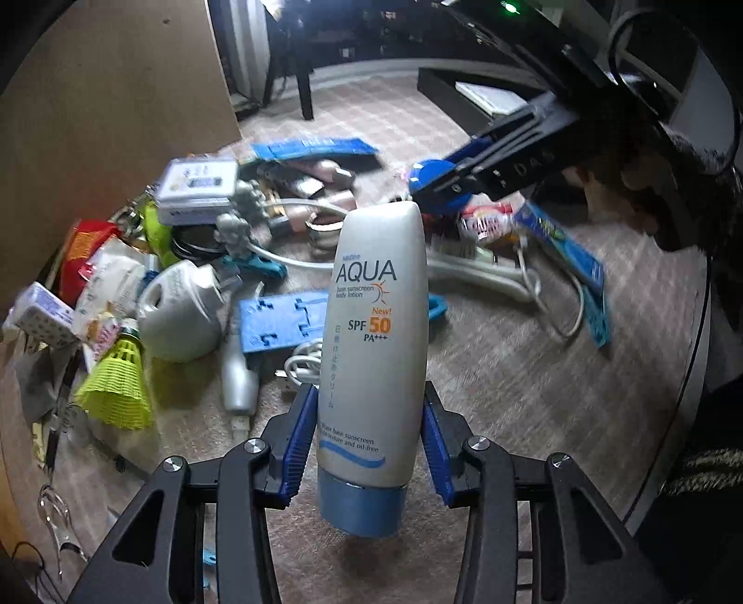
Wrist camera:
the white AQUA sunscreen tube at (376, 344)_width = 4 centimeters.
